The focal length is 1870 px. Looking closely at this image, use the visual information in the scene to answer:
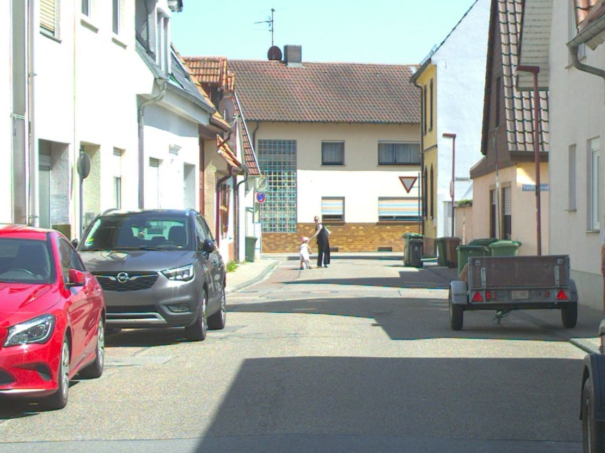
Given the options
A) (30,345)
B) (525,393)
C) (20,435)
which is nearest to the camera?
(20,435)

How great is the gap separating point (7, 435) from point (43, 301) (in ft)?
5.66

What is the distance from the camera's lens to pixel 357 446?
471 inches

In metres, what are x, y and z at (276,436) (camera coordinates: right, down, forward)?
(-0.17, 1.40, 12.51)

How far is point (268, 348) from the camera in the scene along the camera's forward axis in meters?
20.9

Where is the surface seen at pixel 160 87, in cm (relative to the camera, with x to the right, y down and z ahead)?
(-274, -268, 3620)

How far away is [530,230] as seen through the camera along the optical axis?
4277cm

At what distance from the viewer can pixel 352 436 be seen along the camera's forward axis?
41.2 ft

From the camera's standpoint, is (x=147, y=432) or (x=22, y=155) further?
(x=22, y=155)

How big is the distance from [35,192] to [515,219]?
62.3 ft

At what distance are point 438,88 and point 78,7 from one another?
170 ft

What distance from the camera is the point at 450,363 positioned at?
61.8 feet

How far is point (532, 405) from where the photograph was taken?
1487cm

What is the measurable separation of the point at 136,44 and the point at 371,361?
16486 millimetres

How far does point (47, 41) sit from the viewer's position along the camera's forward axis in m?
26.4

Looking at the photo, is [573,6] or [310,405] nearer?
[310,405]

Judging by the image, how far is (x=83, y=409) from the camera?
14.8 metres

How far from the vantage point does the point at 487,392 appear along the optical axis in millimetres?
15910

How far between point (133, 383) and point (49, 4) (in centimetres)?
1083

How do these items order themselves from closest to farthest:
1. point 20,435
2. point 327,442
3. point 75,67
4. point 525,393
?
point 327,442 → point 20,435 → point 525,393 → point 75,67

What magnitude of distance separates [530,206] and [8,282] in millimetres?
29011

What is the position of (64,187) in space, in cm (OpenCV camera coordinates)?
(-372, -60, 2926)

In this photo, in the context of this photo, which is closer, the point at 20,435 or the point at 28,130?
the point at 20,435
